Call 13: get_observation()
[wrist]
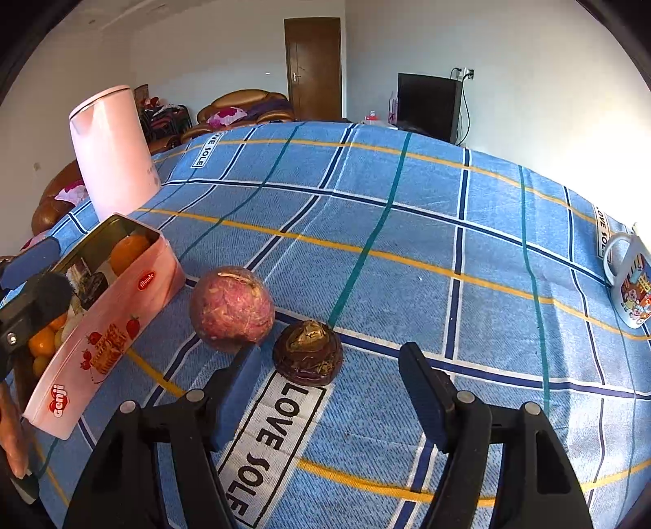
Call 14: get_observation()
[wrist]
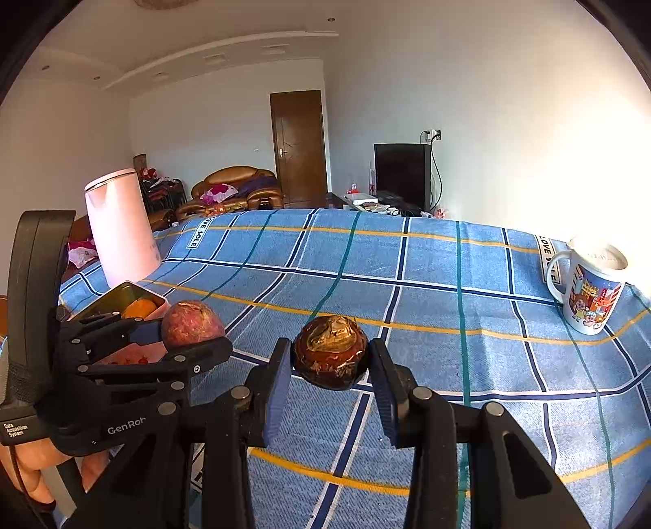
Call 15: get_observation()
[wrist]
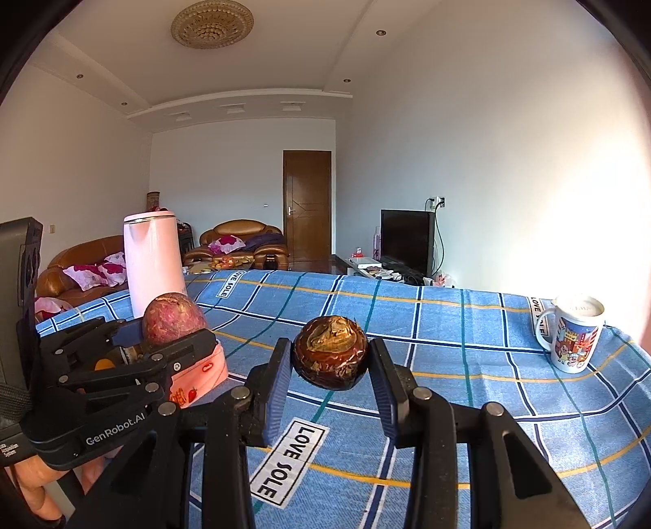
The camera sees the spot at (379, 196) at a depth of 261.0 centimetres.
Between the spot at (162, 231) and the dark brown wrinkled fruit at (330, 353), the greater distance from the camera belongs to the spot at (162, 231).
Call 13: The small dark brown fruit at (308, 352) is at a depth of 12.1 centimetres.
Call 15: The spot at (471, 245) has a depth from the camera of 134.2 centimetres.
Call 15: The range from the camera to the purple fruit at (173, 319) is 13.4 centimetres.
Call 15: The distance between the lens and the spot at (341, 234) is 422.5 centimetres.
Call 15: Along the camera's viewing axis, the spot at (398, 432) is 6.1 centimetres out.
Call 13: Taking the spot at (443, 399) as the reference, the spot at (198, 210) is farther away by 19.8 centimetres.
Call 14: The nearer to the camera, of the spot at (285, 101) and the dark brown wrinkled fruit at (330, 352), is the dark brown wrinkled fruit at (330, 352).
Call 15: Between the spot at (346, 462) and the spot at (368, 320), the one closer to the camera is the spot at (346, 462).
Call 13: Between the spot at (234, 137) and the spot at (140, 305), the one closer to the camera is the spot at (140, 305).
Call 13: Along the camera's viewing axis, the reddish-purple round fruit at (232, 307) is 11.7 centimetres out.
